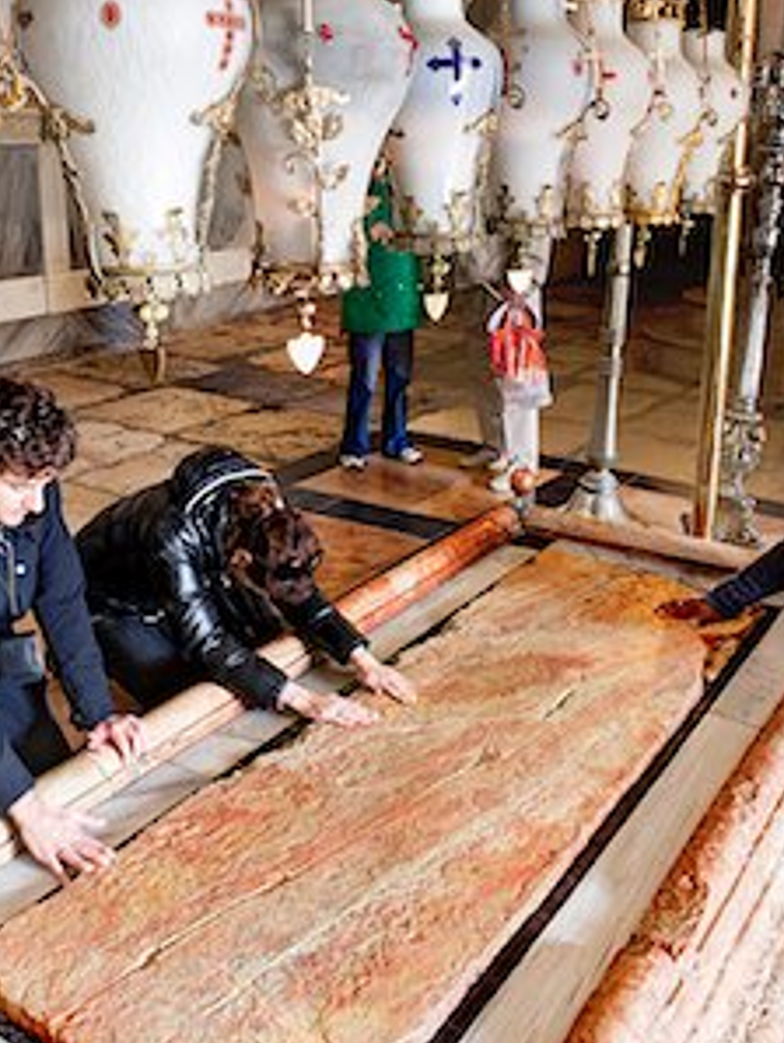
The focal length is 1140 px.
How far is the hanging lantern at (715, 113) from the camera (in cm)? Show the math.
Opposite edges: (715, 29), (711, 213)
Physical size ≈ 39.5 cm
Apparent size = √((715 − 711)² + (213 − 29)²) = 184 px
Distance from the camera = focal length × physical size ÷ apparent size = 1140 × 39.5 ÷ 184 = 244.7 cm
